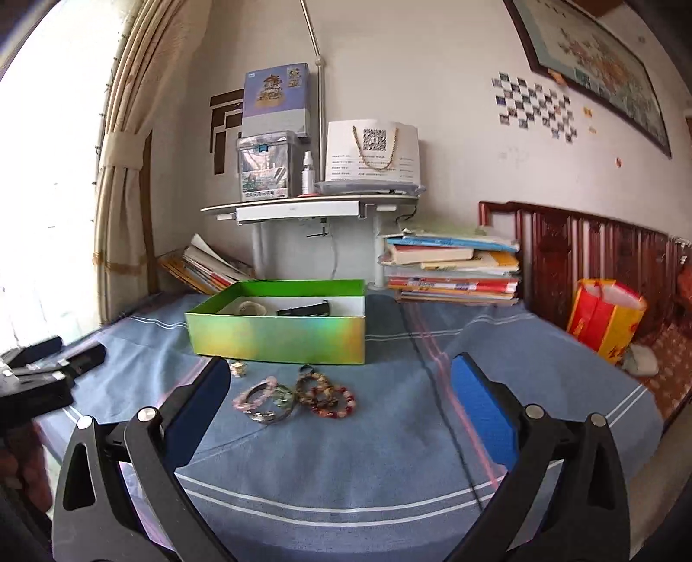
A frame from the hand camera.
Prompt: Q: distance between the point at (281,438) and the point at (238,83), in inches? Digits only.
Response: 38.9

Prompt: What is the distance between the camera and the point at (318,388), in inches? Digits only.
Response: 12.0

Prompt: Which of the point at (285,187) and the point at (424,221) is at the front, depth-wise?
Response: point at (285,187)

